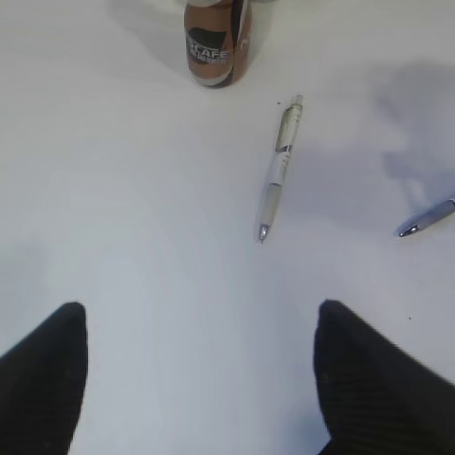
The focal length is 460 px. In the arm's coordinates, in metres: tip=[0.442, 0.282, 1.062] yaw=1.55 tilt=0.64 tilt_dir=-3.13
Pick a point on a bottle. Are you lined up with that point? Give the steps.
Bottle: pixel (217, 24)
Spot straight below the gripper: (203, 341)
Error right in the picture ≈ 0.010 m
Error up in the picture ≈ 0.239 m
Picture right, in the arm's axes = (cos(yaw), sin(yaw)) = (cos(1.55), sin(1.55)) = (0.021, 1.000)
Picture up, in the arm's axes = (-sin(yaw), cos(yaw)) = (-1.000, 0.021)
Move = error right × picture right + error up × picture up = 0.010 × (0.021, 1.000) + 0.239 × (-1.000, 0.021) = (-0.239, 0.015) m
Target = tip + move = (0.442, 0.282) + (-0.239, 0.015) = (0.203, 0.297) m
Length of the move = √((-0.239)² + 0.015²) = 0.239 m
Lined up (within 0.02 m)? 0.239 ≥ 0.02, so no
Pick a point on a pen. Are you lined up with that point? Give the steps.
Pen: pixel (291, 118)
Spot straight below the gripper: (203, 341)
Error right in the picture ≈ 0.081 m
Error up in the picture ≈ 0.202 m
Picture right, in the arm's axes = (cos(yaw), sin(yaw)) = (cos(1.55), sin(1.55)) = (0.021, 1.000)
Picture up, in the arm's axes = (-sin(yaw), cos(yaw)) = (-1.000, 0.021)
Move = error right × picture right + error up × picture up = 0.081 × (0.021, 1.000) + 0.202 × (-1.000, 0.021) = (-0.200, 0.085) m
Target = tip + move = (0.442, 0.282) + (-0.200, 0.085) = (0.242, 0.367) m
Length of the move = √((-0.200)² + 0.085²) = 0.217 m
Lined up (within 0.02 m)? 0.217 ≥ 0.02, so no
